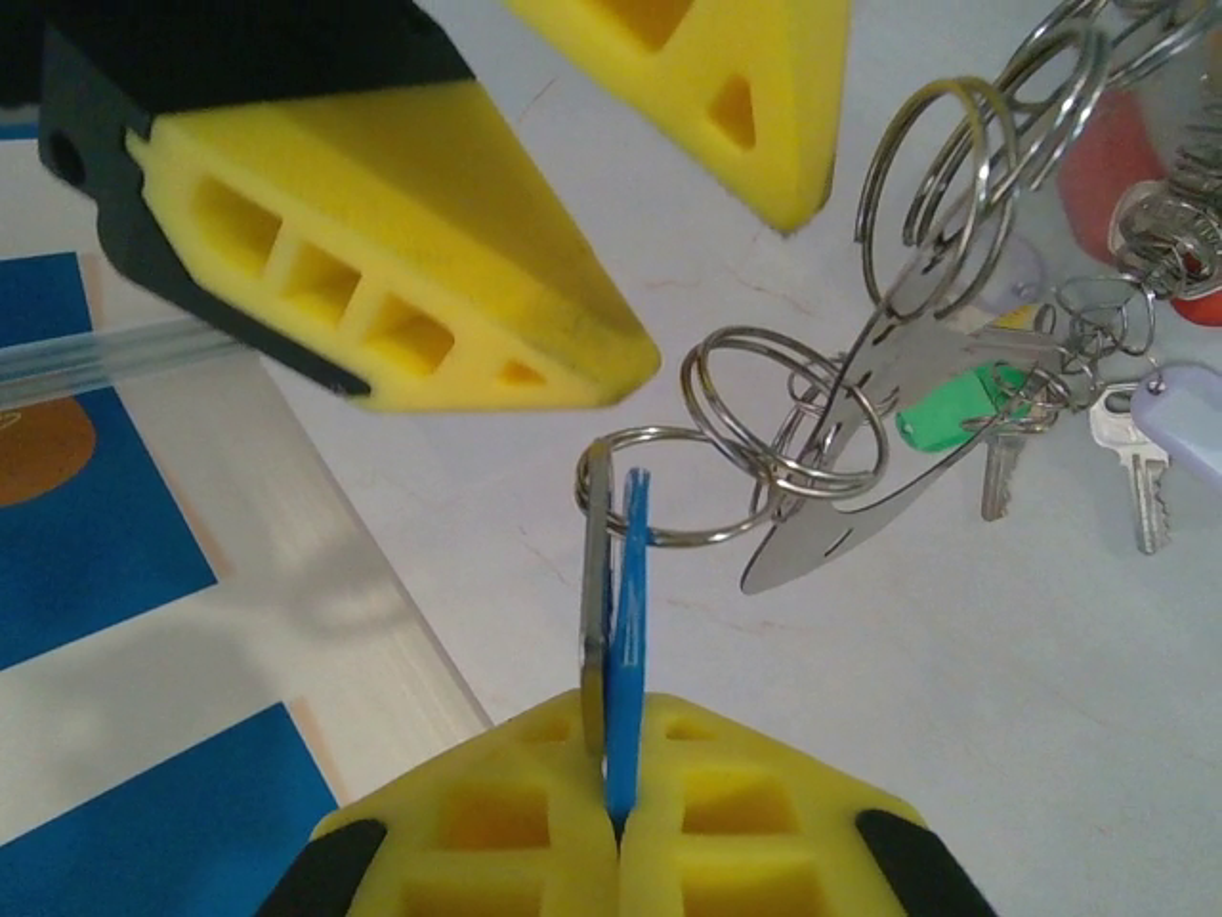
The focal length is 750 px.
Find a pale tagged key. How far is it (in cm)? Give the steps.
Position in the image: (1142, 459)
Edges: (1106, 386), (1169, 540)
Span in the image = sqrt((1169 - 1106)^2 + (540 - 386)^2) = 166 px
Real span: about 4.8 cm
Distance from the camera = focal length * real span / span in the image = 750 * 4.8 / 166 = 21.7 cm
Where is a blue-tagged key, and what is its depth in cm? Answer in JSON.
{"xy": [625, 663], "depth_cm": 6.5}
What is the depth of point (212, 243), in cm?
8.9
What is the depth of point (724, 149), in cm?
7.2
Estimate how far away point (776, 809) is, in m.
0.07
